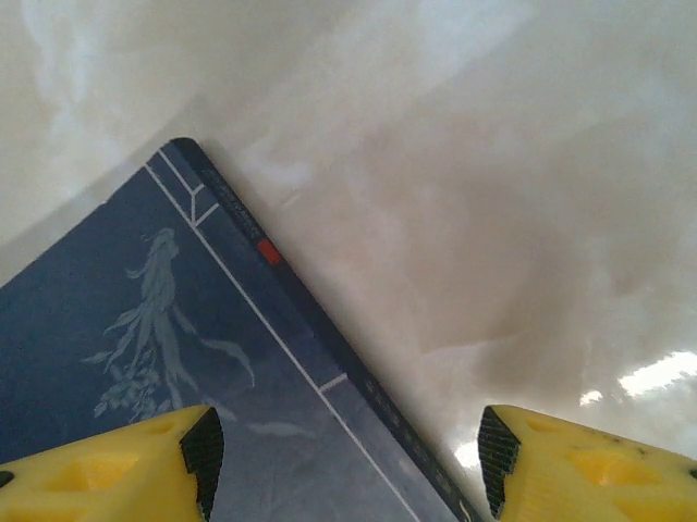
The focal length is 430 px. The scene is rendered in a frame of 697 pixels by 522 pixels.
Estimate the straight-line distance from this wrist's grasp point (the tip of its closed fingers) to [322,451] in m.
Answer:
0.02

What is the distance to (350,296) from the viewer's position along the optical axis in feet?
0.35

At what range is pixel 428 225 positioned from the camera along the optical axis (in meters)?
0.10

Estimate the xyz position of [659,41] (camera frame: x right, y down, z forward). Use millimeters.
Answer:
(58, -42, 80)

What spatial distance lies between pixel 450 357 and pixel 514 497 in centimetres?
3.4

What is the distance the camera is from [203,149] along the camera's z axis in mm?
107

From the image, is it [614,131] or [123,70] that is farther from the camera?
[123,70]

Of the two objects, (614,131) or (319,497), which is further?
(319,497)

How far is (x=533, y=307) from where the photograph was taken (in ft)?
0.32

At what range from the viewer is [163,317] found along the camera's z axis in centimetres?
10.6

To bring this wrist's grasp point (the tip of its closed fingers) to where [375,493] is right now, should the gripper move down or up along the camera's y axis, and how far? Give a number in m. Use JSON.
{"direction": "down", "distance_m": 0.021}

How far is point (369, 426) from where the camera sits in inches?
3.99

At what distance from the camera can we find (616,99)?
8.3 centimetres

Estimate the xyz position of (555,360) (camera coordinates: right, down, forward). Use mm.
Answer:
(48, 22, 98)

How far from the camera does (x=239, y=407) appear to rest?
107 mm

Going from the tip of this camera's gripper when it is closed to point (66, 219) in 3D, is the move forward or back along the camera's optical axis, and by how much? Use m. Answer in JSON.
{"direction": "forward", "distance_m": 0.029}

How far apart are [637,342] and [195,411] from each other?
0.313 ft

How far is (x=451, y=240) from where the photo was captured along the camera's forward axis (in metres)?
0.10

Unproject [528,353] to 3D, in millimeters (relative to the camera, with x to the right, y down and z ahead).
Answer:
(42, 21, 99)

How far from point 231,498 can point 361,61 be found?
114 millimetres

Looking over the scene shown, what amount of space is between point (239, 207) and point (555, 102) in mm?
73

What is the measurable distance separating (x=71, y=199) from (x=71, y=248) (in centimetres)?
2.0

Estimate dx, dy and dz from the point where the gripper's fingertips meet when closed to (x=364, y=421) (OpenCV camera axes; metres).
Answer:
(0.003, 0.002, 0.008)

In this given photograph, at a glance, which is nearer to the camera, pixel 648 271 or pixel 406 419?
pixel 648 271
